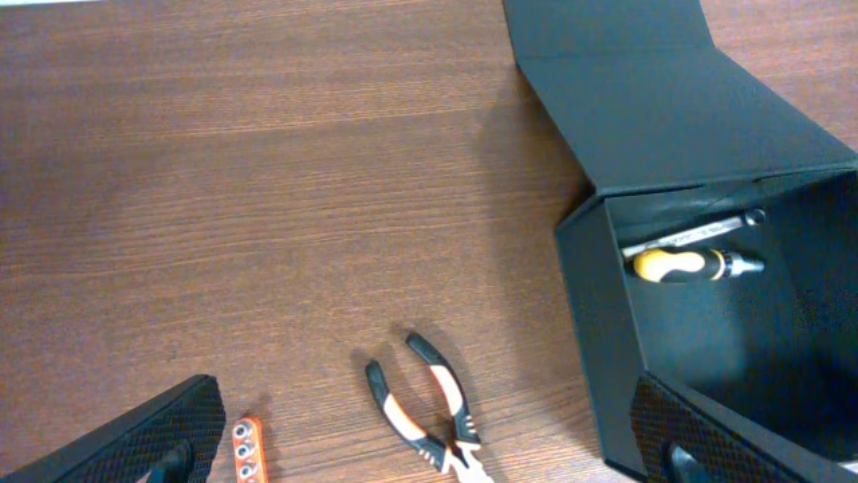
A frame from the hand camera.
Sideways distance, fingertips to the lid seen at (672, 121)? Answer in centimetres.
right by 19.1 centimeters
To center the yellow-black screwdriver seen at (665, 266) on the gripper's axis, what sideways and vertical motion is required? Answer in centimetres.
right by 18.0 centimeters, then down by 9.0 centimeters
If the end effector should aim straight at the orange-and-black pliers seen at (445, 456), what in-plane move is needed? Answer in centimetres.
right by 1.1 centimeters, then down by 19.0 centimeters
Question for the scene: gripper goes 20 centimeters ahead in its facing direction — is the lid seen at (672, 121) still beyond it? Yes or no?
yes
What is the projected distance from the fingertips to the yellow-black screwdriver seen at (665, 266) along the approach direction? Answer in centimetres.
approximately 21.9 centimeters
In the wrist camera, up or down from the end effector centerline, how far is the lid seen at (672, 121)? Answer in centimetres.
up by 0.8 centimeters
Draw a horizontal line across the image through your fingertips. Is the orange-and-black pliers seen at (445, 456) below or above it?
below
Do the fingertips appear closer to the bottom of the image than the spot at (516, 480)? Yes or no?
no
